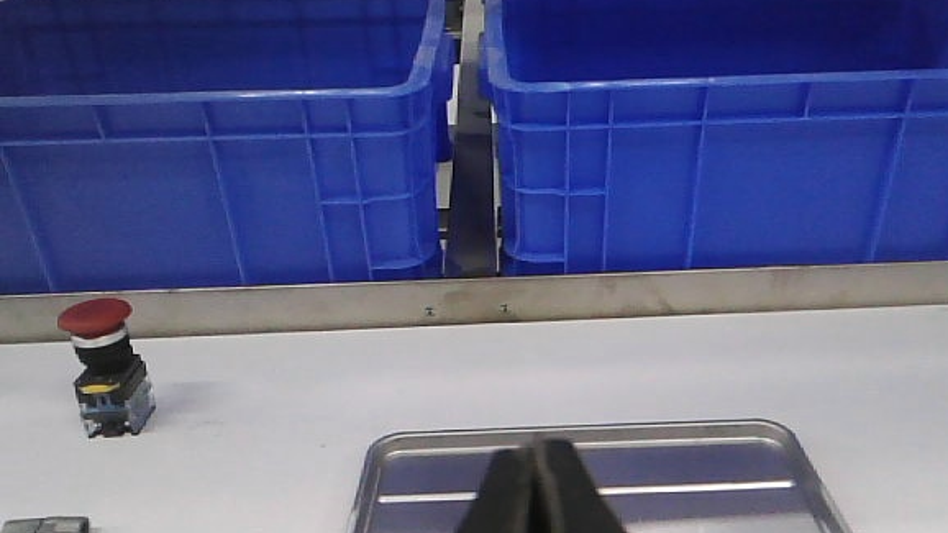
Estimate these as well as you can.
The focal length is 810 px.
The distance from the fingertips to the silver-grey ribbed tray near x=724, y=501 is 32.5 cm.
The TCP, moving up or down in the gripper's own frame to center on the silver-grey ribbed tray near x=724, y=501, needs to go 17.8 cm down.
